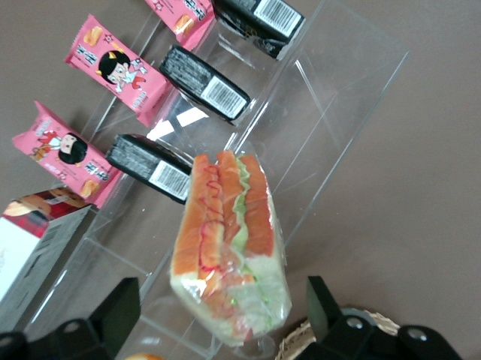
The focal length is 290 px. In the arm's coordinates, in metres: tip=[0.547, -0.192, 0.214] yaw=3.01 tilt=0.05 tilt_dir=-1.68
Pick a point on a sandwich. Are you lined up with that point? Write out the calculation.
Sandwich: at (229, 247)
Going straight down, the gripper lands at: (225, 279)
Offset right in the image ≈ 0.004 m
Offset up in the image ≈ 0.025 m
Image right, in the arm's axes = (cos(yaw), sin(yaw)) = (cos(3.01), sin(3.01)) = (-0.991, 0.131)
Image up, in the arm's axes = (-sin(yaw), cos(yaw)) = (-0.131, -0.991)
Move = offset right × image right + offset up × image up = 0.004 × (-0.991, 0.131) + 0.025 × (-0.131, -0.991) = (-0.007, -0.024) m
Target = tip + move = (0.547, -0.192) + (-0.007, -0.024) = (0.540, -0.216) m
Length of the move = √((-0.007)² + (-0.024)²) = 0.025 m
Lined up (within 0.02 m)? 0.025 ≥ 0.02, so no
